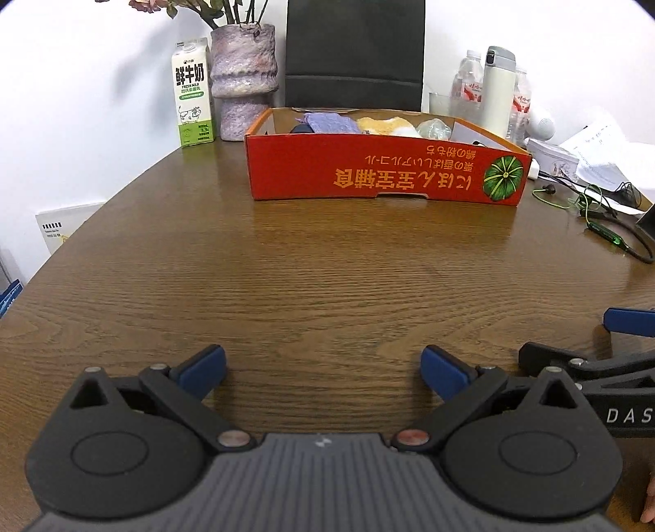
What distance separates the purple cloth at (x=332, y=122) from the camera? Roughly 38.4 centimetres.
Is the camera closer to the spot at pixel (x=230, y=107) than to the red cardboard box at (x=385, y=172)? No.
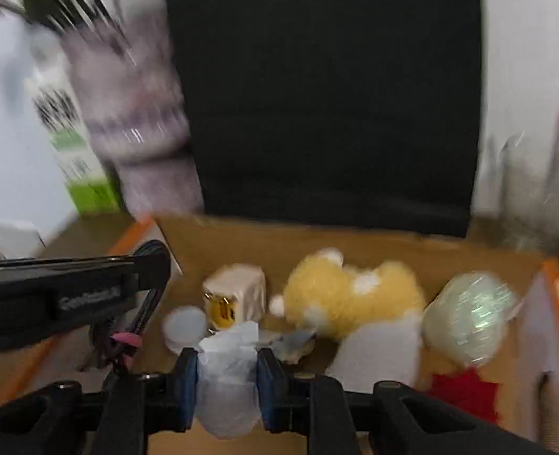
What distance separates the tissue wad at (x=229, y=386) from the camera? Roughly 11.0 centimetres.
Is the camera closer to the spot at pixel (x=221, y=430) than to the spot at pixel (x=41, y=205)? Yes.
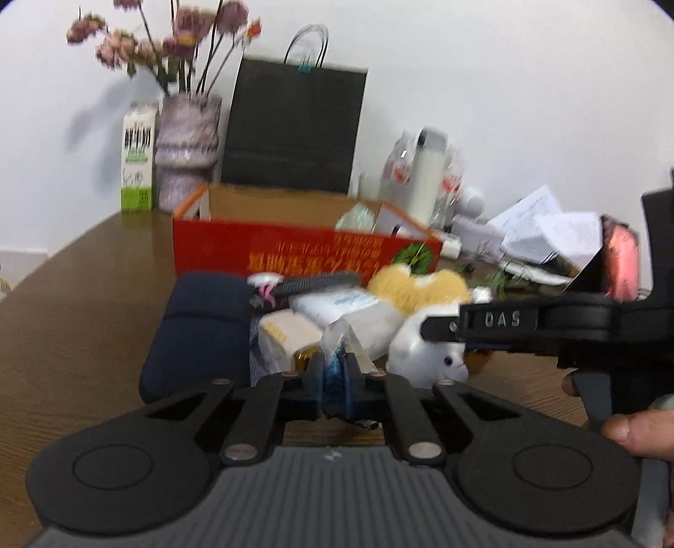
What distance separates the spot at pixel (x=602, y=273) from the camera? Roughly 42.8 centimetres.
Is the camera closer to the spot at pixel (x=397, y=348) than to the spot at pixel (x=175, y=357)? No.
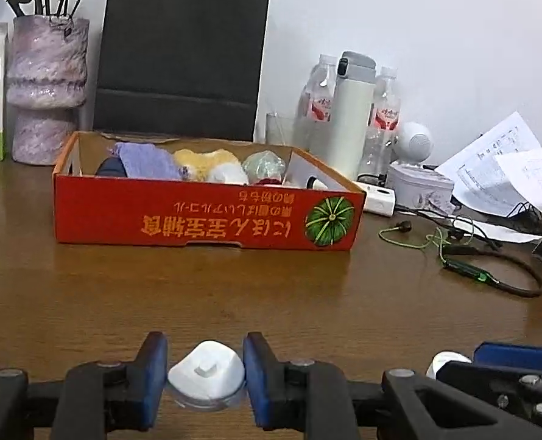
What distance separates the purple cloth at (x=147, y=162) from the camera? Roughly 52.9 centimetres.
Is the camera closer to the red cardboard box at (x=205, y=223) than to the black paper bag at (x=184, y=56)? Yes.
